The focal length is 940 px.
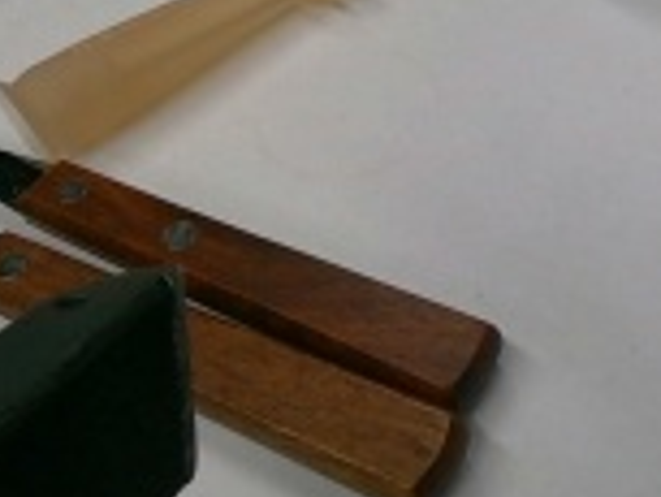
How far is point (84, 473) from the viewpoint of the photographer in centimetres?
7.6

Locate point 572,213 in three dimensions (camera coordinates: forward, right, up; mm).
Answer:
(171, 45, 6)

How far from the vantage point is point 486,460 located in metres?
0.145

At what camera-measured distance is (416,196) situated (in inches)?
7.15

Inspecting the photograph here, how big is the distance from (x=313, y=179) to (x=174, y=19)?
5.4cm

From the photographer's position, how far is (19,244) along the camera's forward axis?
7.24 inches

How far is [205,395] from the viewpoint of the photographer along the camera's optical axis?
0.153 m

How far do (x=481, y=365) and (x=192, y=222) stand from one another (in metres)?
0.060

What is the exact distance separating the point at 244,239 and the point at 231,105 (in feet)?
0.159

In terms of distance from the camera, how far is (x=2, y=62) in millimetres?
236

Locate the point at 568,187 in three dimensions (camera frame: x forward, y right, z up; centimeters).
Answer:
(17.5, 4.5, 1.2)

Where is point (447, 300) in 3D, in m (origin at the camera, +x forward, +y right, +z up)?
(0.165, 0.021, -0.009)

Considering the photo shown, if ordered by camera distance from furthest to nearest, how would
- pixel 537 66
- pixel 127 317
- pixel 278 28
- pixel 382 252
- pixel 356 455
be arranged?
pixel 278 28 → pixel 537 66 → pixel 382 252 → pixel 356 455 → pixel 127 317

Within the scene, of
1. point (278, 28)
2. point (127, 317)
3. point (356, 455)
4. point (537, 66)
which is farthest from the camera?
point (278, 28)

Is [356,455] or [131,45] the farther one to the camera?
[131,45]

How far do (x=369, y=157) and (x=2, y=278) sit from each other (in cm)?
6.9

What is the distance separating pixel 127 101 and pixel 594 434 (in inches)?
4.75

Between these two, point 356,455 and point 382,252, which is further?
point 382,252

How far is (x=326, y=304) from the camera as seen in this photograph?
0.521 ft

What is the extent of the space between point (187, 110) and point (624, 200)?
9.6 centimetres

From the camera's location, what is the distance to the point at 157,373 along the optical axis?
8.6 cm

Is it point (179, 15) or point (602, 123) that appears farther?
point (179, 15)

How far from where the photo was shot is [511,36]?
0.205m
